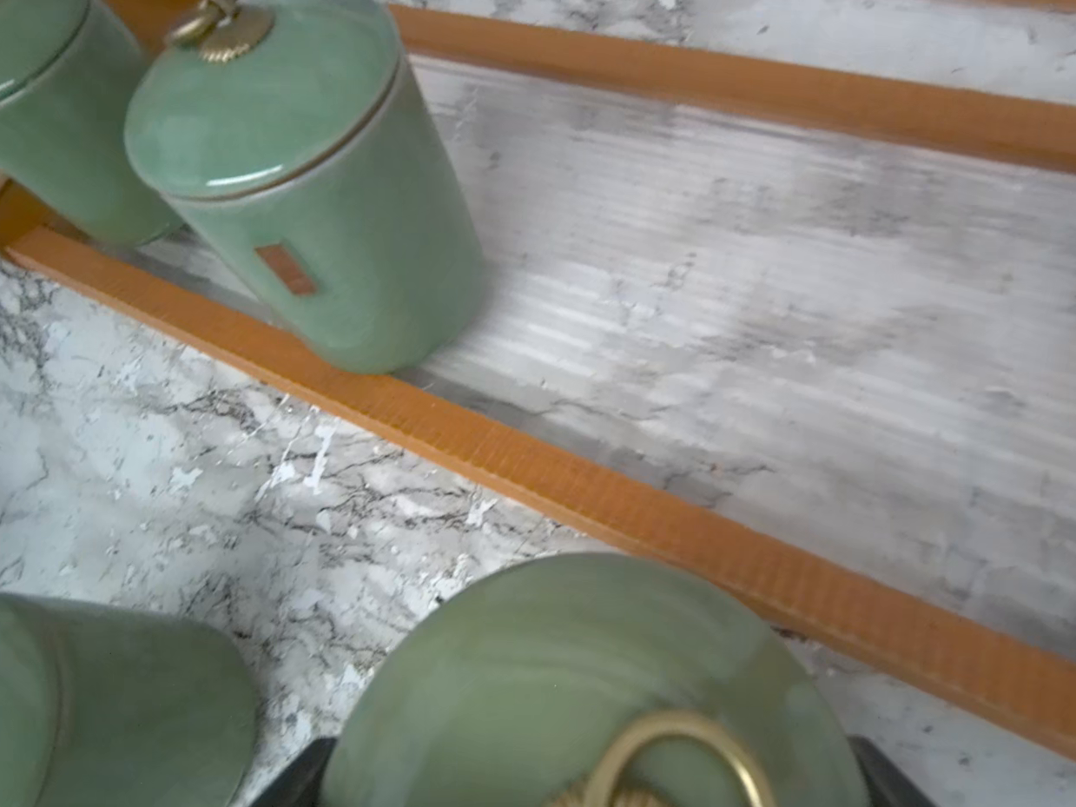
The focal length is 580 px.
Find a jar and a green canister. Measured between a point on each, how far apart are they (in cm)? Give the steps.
Jar: pixel (33, 746), depth ≈ 13.2 cm
Green canister: pixel (282, 138), depth ≈ 14.4 cm
Gap across the image ≈ 14.3 cm
Depth gap = 14.4 - 13.2 = 1.2 cm
Total distance = sqrt(gap across the image^2 + depth gap^2) = sqrt(14.3^2 + 1.2^2) = 14.4 cm
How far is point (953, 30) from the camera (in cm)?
24.7
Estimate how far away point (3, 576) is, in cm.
24.8
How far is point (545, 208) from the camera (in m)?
0.254
